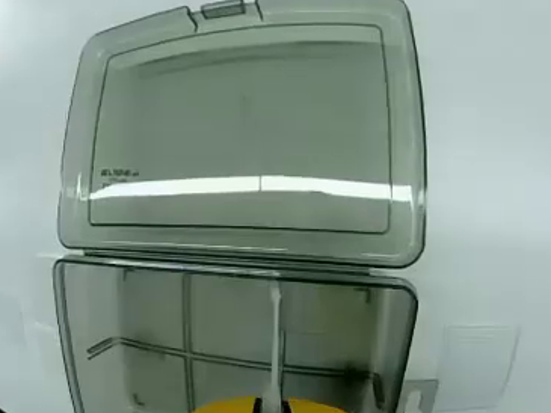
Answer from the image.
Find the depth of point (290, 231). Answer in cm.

In camera coordinates, point (290, 231) has a depth of 12.6 cm.

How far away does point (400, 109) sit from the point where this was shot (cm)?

The camera sees point (400, 109) at a depth of 11.8 cm.

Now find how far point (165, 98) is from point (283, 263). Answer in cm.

The real-world distance between point (283, 263) and point (165, 98) is approximately 9.9 cm.

